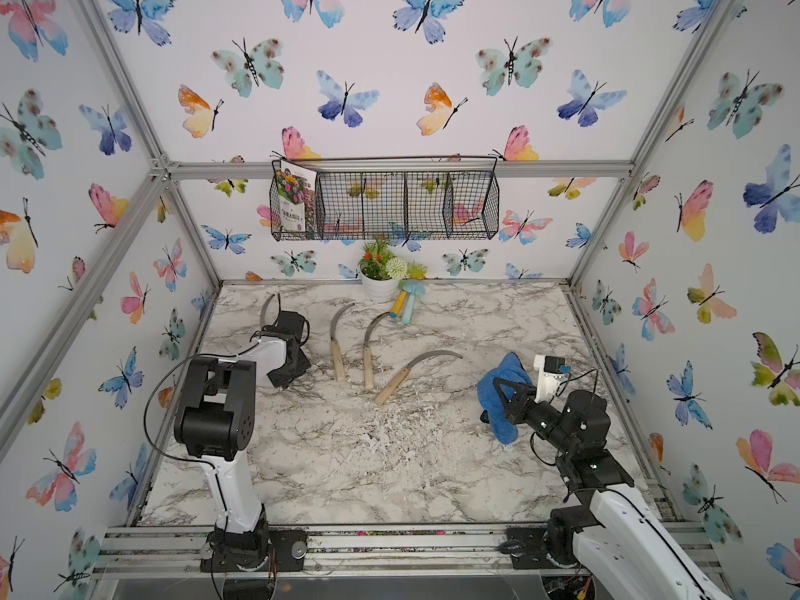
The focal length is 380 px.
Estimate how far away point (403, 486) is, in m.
0.84
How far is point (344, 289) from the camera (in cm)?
122.9
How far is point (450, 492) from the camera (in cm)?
82.9
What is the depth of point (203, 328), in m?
1.18
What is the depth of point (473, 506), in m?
0.81
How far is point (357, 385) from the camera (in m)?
0.99
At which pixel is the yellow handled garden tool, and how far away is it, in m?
(399, 303), 1.154 m
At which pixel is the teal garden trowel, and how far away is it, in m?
(414, 286), 1.191 m
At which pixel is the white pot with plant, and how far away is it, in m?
(382, 273), 1.071 m
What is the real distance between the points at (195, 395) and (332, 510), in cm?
44.1
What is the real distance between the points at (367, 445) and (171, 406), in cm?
54.5
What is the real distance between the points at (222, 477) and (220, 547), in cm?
19.7
